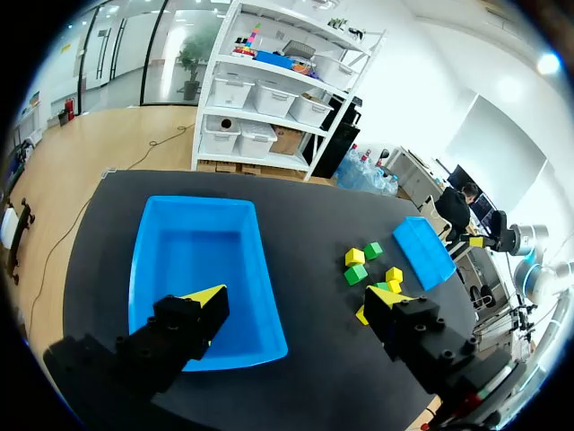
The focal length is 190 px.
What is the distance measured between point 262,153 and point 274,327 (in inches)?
61.19

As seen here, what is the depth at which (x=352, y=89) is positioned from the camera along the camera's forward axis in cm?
125.8

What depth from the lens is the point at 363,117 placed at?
2040mm

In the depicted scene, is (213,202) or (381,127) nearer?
(213,202)

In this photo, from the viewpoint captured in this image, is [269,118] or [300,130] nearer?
[269,118]

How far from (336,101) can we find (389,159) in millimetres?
1585

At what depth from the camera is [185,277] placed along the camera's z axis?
234mm

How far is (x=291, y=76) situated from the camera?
108.4 cm

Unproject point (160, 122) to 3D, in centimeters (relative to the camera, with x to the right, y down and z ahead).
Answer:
(-167.3, -119.7, 165.0)

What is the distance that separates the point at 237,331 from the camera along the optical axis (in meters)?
0.218

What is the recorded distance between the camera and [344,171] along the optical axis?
199.2 cm

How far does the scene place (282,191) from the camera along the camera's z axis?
1.511ft

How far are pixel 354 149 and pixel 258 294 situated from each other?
214.1 centimetres

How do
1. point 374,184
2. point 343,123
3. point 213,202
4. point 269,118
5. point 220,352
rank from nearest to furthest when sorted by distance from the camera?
point 220,352, point 213,202, point 269,118, point 343,123, point 374,184

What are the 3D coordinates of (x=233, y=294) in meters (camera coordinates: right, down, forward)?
(-0.091, 0.109, 0.253)

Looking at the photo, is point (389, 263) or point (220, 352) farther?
point (389, 263)

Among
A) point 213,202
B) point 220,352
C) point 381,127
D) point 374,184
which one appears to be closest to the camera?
point 220,352

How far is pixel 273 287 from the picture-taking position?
288 millimetres

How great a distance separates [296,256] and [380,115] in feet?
8.257

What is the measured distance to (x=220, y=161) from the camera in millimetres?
1547

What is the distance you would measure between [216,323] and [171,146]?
1970 millimetres

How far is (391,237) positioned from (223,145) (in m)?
1.383

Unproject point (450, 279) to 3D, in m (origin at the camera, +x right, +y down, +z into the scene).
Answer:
(0.628, 0.243, 0.545)
